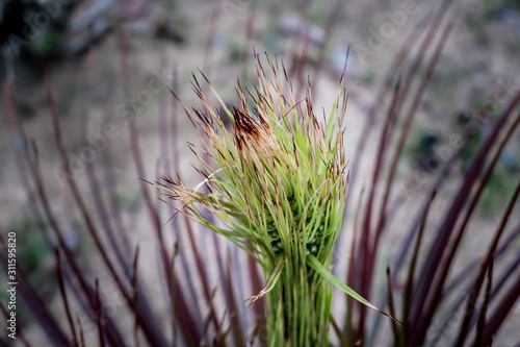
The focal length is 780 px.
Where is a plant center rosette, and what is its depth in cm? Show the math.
Pixel: (276, 197)
Endpoints: (257, 59), (309, 343)
Size in the image = sqrt((309 - 257)^2 + (343 - 59)^2) = 289 px
Physical size: about 26.0 cm
Distance = focal length * physical size / size in the image = 780 * 26.0 / 289 = 70.2 cm
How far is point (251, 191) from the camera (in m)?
0.69
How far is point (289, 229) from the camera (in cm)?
70.0
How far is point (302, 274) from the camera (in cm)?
70.8
